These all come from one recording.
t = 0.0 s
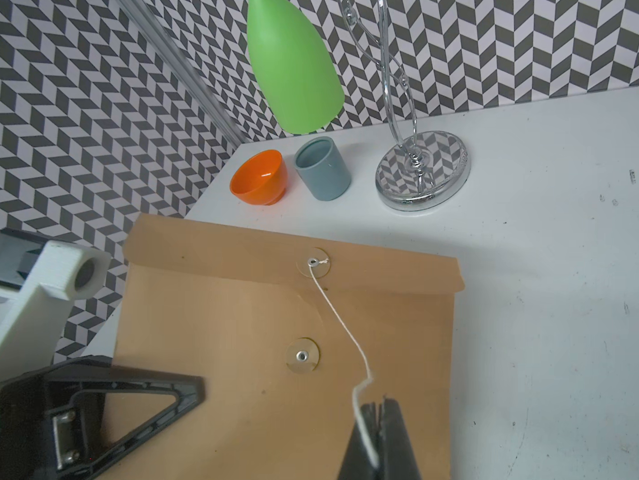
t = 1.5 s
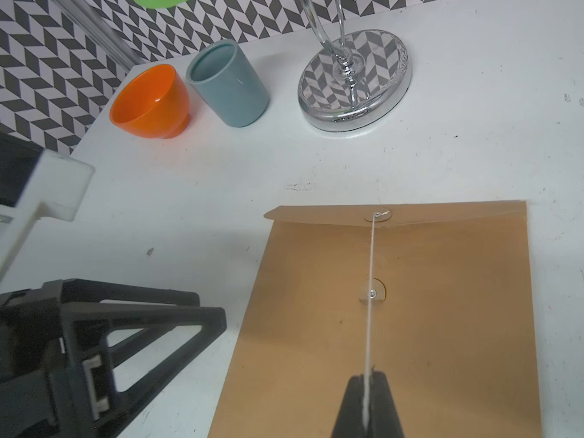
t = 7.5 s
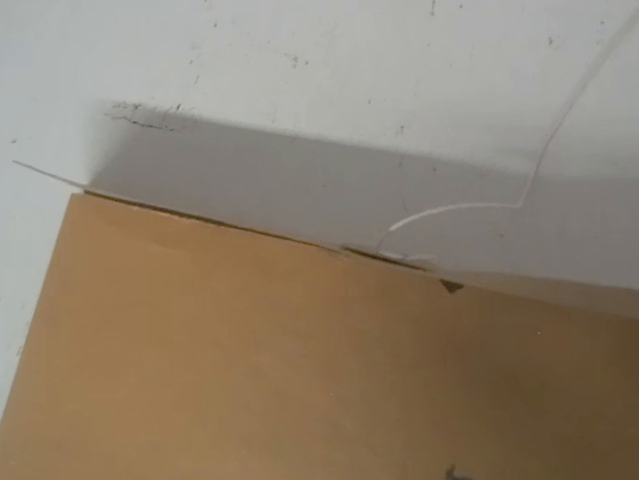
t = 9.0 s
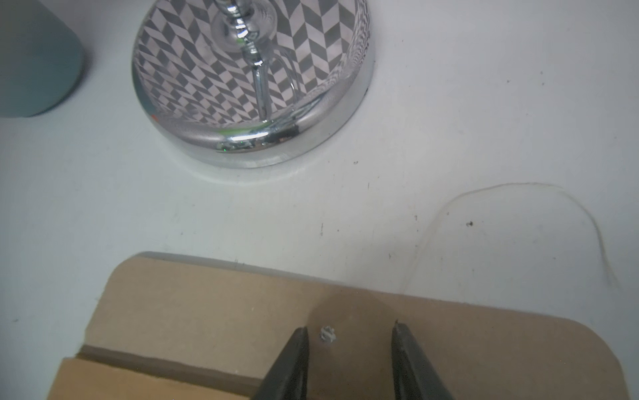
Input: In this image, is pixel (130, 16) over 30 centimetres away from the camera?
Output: No.
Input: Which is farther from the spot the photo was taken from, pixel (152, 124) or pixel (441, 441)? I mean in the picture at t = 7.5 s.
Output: Pixel (152, 124).
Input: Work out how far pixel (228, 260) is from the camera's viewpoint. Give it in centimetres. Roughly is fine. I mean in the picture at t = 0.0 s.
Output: Roughly 23 centimetres.
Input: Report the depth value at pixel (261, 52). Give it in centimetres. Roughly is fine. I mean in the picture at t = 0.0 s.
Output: Roughly 28 centimetres.
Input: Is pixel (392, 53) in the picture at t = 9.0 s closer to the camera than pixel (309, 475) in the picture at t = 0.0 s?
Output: Yes.
